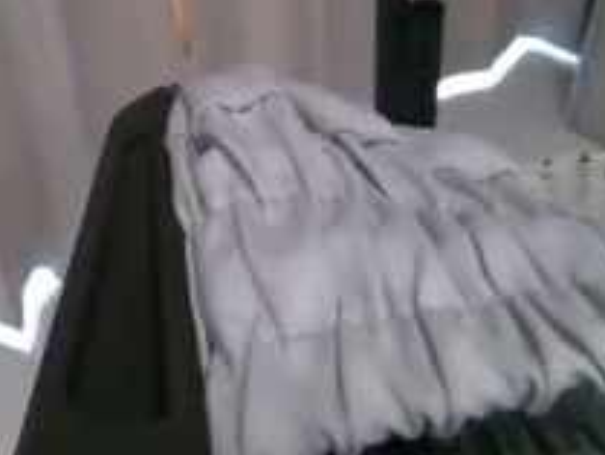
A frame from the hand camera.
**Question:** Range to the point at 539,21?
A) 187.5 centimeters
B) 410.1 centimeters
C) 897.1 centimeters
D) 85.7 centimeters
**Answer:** A

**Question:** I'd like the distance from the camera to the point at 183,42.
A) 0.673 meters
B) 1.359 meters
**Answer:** B

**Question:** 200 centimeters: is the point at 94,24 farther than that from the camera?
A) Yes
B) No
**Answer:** B

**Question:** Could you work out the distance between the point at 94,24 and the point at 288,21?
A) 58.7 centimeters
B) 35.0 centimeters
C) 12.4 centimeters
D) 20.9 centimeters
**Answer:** B

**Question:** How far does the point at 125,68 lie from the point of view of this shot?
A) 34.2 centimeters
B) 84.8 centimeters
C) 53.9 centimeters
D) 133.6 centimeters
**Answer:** D

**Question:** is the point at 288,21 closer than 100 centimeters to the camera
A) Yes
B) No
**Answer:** B

